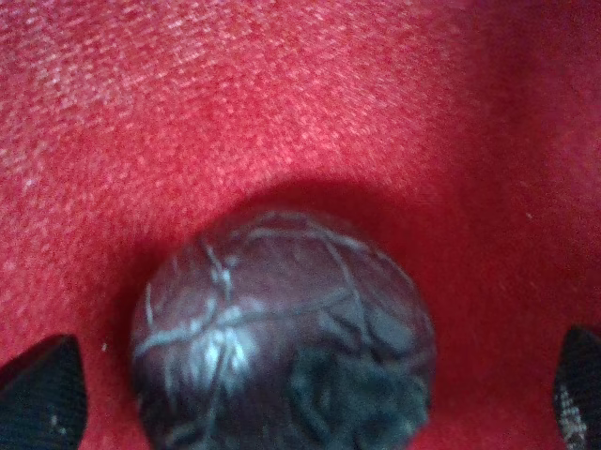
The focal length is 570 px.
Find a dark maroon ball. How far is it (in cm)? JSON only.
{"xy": [282, 337], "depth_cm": 9.5}
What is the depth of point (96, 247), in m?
0.142
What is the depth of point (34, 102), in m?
0.132
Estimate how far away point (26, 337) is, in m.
0.144
